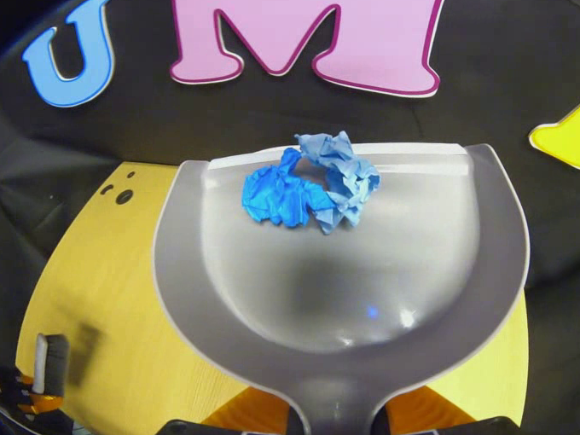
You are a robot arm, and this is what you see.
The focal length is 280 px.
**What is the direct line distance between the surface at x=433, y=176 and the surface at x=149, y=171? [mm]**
638 millimetres

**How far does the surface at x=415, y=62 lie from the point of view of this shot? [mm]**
198 millimetres

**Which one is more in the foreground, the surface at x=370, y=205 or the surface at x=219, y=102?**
the surface at x=370, y=205

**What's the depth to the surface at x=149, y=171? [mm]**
604 millimetres

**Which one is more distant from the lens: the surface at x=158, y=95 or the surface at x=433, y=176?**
the surface at x=158, y=95

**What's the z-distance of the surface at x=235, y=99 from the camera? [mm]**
319 millimetres

